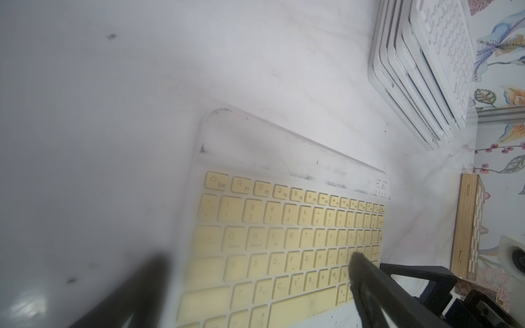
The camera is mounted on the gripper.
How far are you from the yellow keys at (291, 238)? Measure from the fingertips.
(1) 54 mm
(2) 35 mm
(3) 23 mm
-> 1
